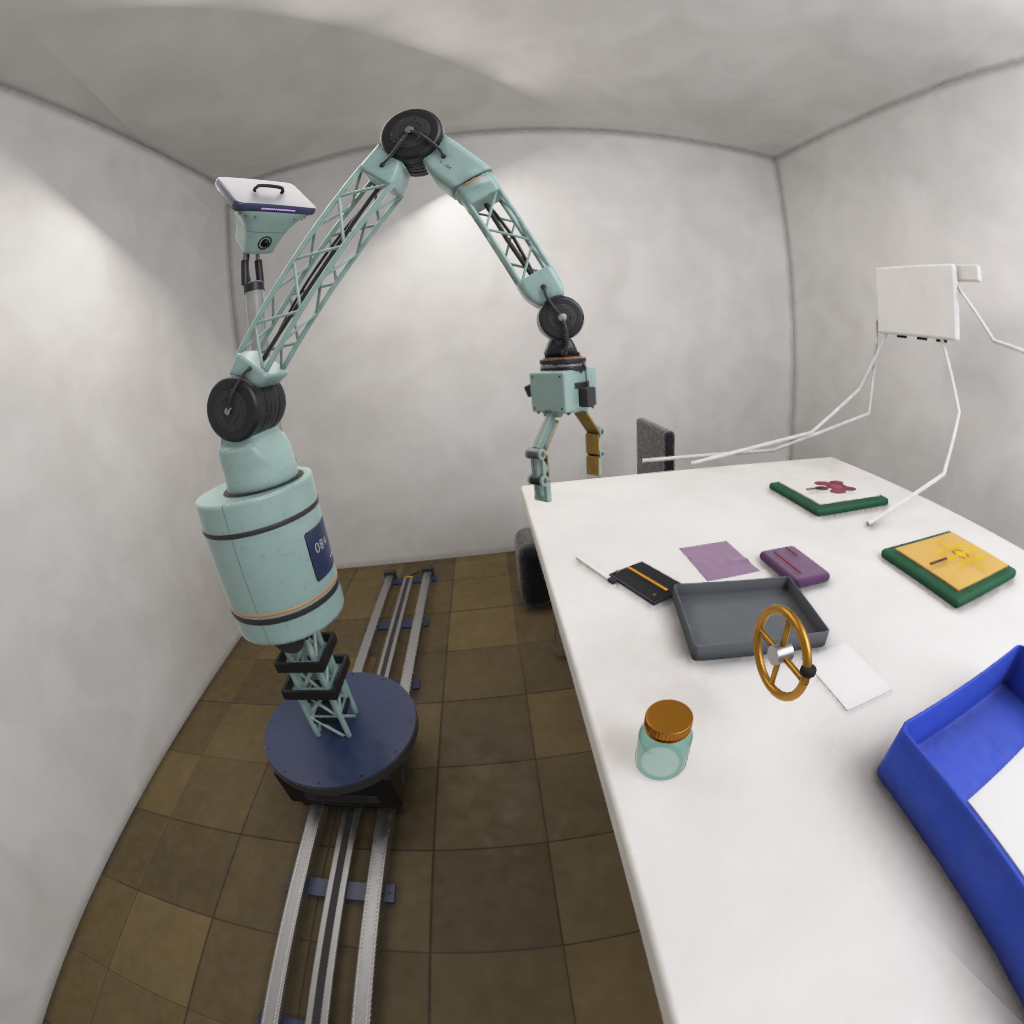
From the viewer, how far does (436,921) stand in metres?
0.774

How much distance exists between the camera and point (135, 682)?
46.41 inches

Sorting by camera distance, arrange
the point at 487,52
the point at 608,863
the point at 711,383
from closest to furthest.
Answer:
the point at 608,863 → the point at 487,52 → the point at 711,383

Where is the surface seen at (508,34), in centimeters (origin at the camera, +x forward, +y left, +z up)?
(99.6, 1.3, 181.7)

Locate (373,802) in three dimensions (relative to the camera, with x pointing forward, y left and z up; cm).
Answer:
(105.0, 39.7, -83.3)

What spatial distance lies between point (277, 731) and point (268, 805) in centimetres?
31.0

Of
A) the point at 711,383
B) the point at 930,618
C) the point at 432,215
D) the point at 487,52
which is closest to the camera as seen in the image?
the point at 930,618

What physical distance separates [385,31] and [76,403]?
173.1 cm

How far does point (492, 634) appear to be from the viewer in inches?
77.81

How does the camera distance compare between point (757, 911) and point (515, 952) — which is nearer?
point (757, 911)

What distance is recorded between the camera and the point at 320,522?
3.117 feet

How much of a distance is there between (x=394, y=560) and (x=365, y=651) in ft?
3.128

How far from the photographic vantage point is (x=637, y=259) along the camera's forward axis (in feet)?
7.203

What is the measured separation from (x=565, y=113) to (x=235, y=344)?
7.468 feet

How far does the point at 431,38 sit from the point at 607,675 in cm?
211.4

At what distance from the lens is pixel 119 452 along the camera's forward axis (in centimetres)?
125.2

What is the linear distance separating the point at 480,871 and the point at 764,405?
2897 millimetres

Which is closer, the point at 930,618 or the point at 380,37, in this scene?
the point at 930,618

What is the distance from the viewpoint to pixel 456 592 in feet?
7.731

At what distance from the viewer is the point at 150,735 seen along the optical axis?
1175mm

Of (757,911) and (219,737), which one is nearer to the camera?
(757,911)

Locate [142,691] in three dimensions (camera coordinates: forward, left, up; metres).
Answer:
(1.204, 1.423, -0.691)

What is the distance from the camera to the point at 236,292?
81.54 inches
